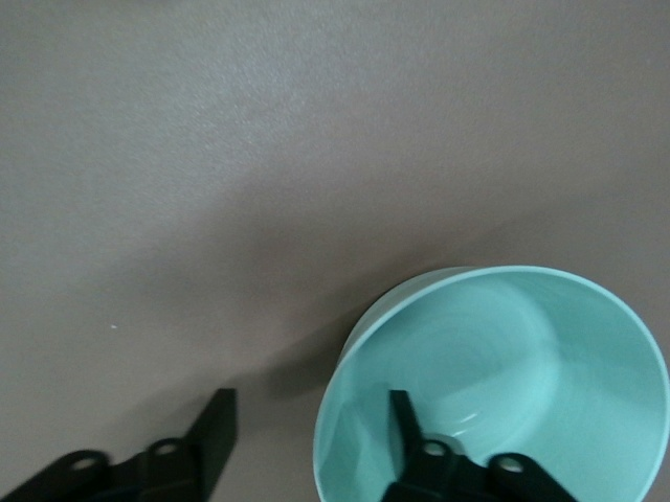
Prompt: Find the distance between pixel [590, 327] and the camera.
Response: Roughly 14.8 cm.

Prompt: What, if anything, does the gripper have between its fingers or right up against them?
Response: The rim of a light teal container

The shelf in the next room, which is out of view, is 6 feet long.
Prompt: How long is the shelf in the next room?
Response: The shelf in the next room is 6 feet long.

Prompt: Given pixel [567, 342] and pixel [18, 112], return the one closer to the camera.
Response: I'd say pixel [18, 112].

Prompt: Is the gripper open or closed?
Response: Open

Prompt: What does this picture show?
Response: A light teal, round, open container sits on a plain greyish surface, with two black gripper fingers reaching in from the bottom edge.

